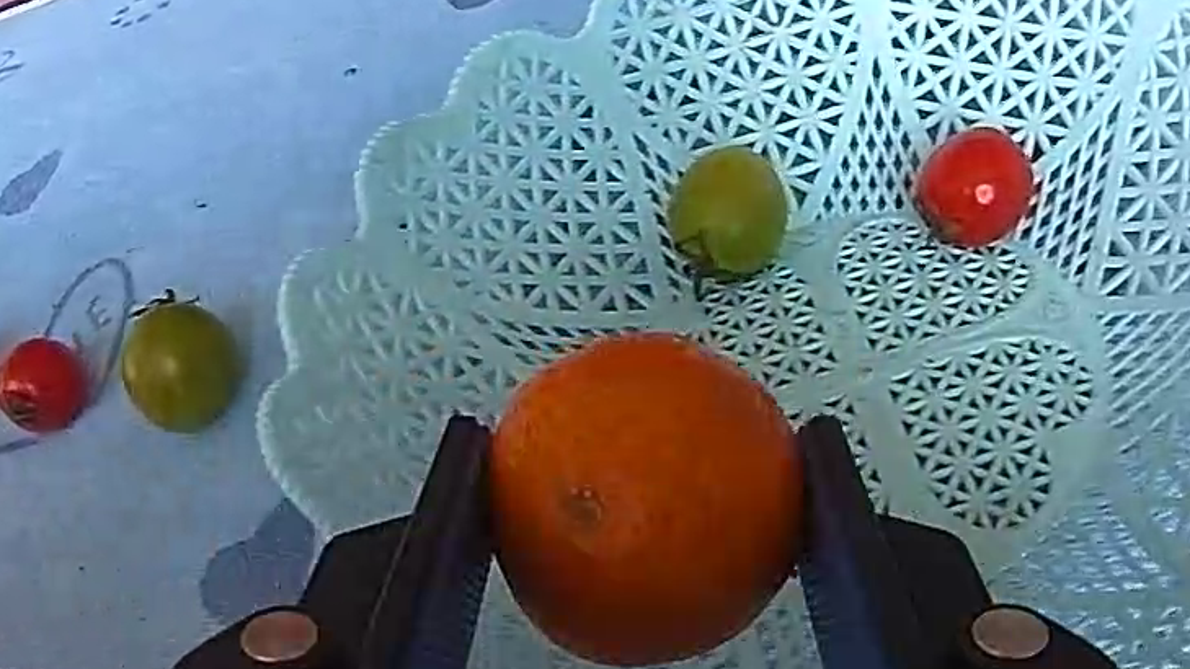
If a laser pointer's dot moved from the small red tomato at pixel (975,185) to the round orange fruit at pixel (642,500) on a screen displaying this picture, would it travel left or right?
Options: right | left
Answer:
left
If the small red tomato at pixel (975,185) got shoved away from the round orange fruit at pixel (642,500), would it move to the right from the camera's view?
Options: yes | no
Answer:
yes
